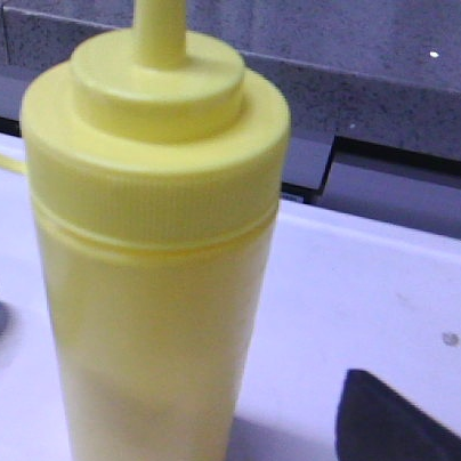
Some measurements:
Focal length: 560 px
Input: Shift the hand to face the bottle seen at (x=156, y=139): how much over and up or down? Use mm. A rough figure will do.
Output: 5 to the left / 54 up
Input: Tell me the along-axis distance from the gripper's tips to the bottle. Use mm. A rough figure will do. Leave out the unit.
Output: 17
